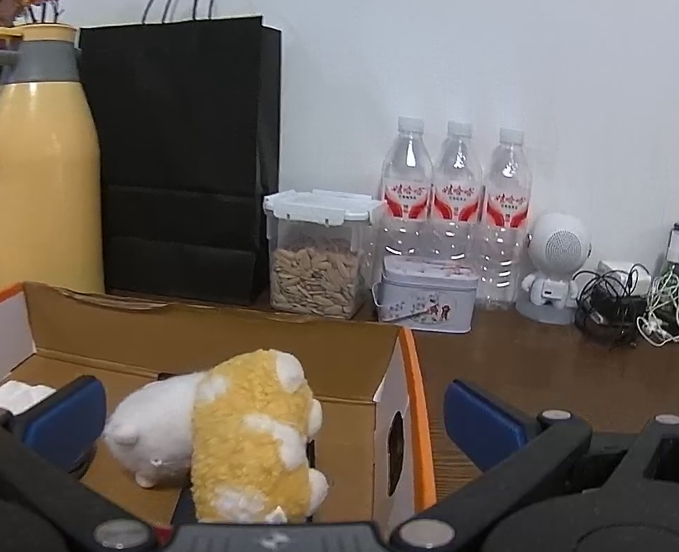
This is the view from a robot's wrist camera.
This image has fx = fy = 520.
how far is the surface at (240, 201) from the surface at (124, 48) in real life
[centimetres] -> roughly 23 centimetres
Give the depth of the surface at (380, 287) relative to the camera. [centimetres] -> Depth: 58 centimetres.
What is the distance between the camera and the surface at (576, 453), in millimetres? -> That's 81 millimetres.
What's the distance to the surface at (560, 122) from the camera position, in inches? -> Roughly 24 inches from the viewpoint.
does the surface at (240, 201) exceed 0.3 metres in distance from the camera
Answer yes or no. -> yes
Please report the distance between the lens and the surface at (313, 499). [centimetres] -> Close to 21 centimetres.
